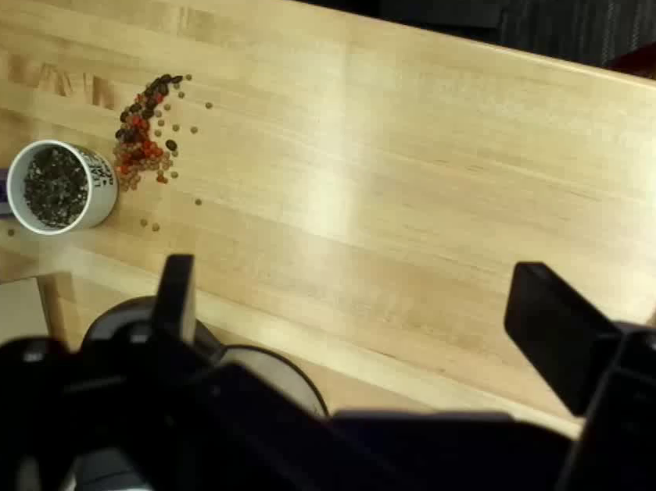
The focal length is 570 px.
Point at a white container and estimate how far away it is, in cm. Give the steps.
Location: (101, 179)
Opposite edges: (7, 187), (116, 187)
Apparent size = 116 − 7 = 109 px
Actual size ≈ 9.2 cm
Distance = focal length × actual size ÷ apparent size = 570 × 9.2 ÷ 109 = 48.1 cm
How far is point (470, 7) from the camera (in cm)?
116.6
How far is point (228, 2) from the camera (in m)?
0.499
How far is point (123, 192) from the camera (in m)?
0.529
